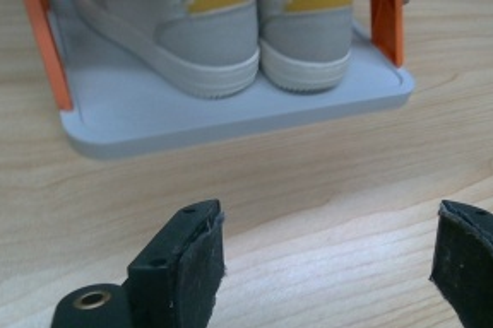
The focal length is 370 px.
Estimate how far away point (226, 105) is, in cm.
23.4
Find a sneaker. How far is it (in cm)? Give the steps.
Pixel: (305, 26)
Edge pixels: (261, 46), (350, 46)
Apparent size = 350 - 261 = 89 px
Real size ≈ 5.7 cm
Depth = focal length × real size / apparent size = 370 × 5.7 / 89 = 23.7 cm
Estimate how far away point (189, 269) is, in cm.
6.8
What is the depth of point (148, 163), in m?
0.205
